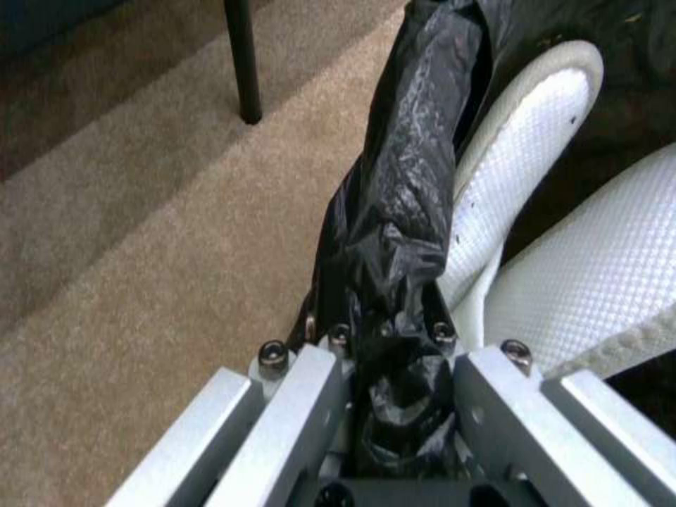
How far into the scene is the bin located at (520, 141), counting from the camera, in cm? 15.7 cm.
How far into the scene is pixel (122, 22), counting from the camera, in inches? 18.0 in.
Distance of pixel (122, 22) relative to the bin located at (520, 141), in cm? 51.4 cm.
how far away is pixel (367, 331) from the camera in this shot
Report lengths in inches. 4.1 in.
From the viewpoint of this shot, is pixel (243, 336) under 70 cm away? Yes.
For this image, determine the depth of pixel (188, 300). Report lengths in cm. 35.5 cm.
